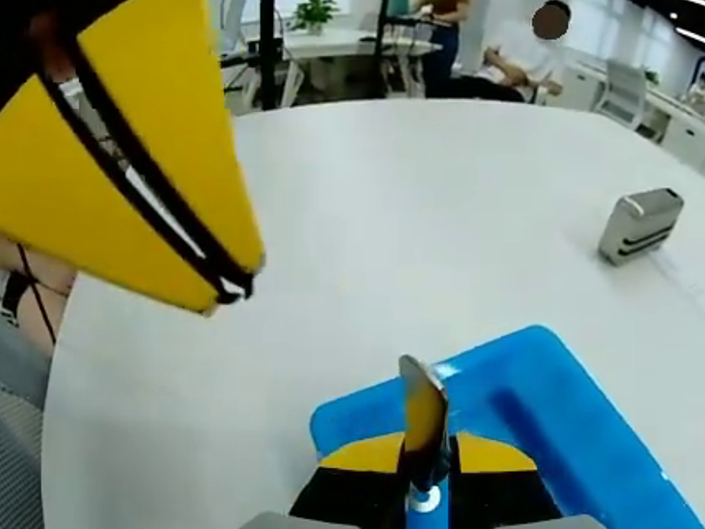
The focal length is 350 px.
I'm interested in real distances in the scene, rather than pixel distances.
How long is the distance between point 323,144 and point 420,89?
6.241 ft

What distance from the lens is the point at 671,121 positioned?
54.35 inches

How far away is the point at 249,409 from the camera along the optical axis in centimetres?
18.5

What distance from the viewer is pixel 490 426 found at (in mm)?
167

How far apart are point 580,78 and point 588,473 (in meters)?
2.867

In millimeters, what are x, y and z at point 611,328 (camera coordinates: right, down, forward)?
(199, 52, 213)

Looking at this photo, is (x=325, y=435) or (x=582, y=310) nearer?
(x=325, y=435)

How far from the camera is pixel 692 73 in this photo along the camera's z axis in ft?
8.869

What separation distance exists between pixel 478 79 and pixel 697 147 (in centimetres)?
147.7

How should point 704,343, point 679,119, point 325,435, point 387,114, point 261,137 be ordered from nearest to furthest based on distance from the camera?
1. point 325,435
2. point 704,343
3. point 261,137
4. point 387,114
5. point 679,119

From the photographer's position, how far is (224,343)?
22.1cm

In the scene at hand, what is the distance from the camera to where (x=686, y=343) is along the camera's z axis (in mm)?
189

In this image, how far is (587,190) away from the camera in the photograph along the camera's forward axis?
0.380 metres

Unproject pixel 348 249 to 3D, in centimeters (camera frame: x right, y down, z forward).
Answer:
(-0.4, -1.2, 29.1)

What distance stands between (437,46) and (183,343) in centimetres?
219.0

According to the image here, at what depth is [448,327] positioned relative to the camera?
22.7cm

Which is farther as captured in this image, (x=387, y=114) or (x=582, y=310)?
(x=387, y=114)
